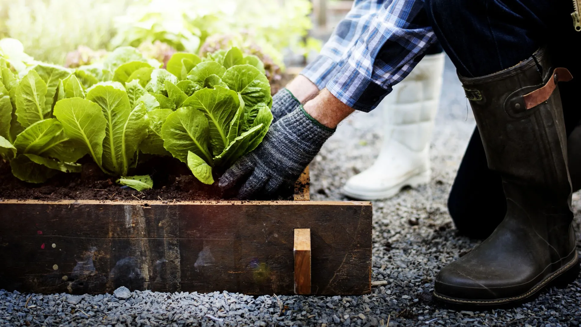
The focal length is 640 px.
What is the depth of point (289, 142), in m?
1.108
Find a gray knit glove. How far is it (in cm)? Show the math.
Position in the image: (278, 156)
Edge pixels: (224, 188), (319, 123)
Size in the image = sqrt((319 - 224)^2 + (188 - 123)^2) = 115 px
Actual size ≈ 20.2 cm
Distance from the camera = focal length * actual size / size in the image = 640 * 20.2 / 115 = 112.4 cm
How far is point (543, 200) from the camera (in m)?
1.110
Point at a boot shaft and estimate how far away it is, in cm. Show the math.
Position in the image: (522, 126)
Edge pixels: (501, 71), (551, 196)
Size in the image = sqrt((551 - 501)^2 + (196 - 71)^2) = 135 px
Actual size ≈ 22.4 cm
Distance from the camera = focal length * actual size / size in the image = 640 * 22.4 / 135 = 106.2 cm
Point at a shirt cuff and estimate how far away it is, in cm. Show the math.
Position in the image: (356, 89)
Edge pixels: (332, 78), (381, 100)
Size in the image = sqrt((381 - 332)^2 + (100 - 78)^2) = 54 px
Actual size ≈ 9.2 cm
Distance from the camera = focal length * actual size / size in the image = 640 * 9.2 / 54 = 109.0 cm
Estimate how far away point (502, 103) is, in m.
1.051
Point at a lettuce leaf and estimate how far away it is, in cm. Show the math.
Position in the image: (119, 127)
Edge pixels: (112, 87), (126, 174)
Size in the image = sqrt((126 - 112)^2 + (174 - 87)^2) = 88 px
Actual size ≈ 15.8 cm
Distance from the camera = focal length * actual size / size in the image = 640 * 15.8 / 88 = 114.9 cm
